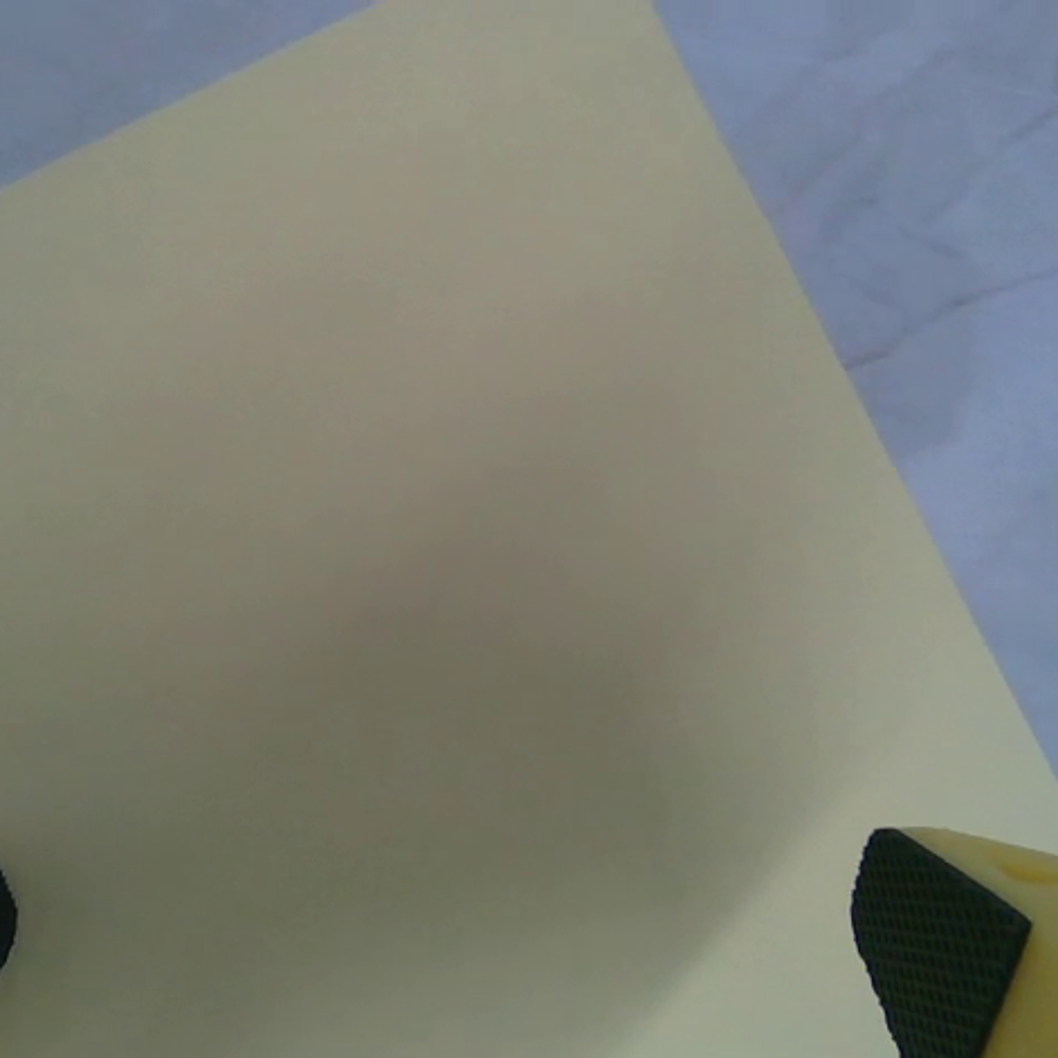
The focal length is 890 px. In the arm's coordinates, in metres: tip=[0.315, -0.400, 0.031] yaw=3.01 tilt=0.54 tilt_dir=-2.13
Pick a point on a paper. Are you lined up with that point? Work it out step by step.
Paper: pixel (347, 517)
Going straight down, the gripper lands at: (400, 845)
Error right in the image ≈ -0.006 m
Error up in the image ≈ 0.039 m
Image right, in the arm's axes = (cos(yaw), sin(yaw)) = (cos(3.01), sin(3.01)) = (-0.991, 0.131)
Image up, in the arm's axes = (-sin(yaw), cos(yaw)) = (-0.131, -0.991)
Move = error right · image right + error up · image up = -0.006 · (-0.991, 0.131) + 0.039 · (-0.131, -0.991) = (0.001, -0.039) m
Target = tip + move = (0.315, -0.400) + (0.001, -0.039) = (0.316, -0.439) m
Distance to move = √(0.001² + (-0.039)²) = 0.039 m
Lined up (within 0.02 m)? 0.039 ≥ 0.02, so no
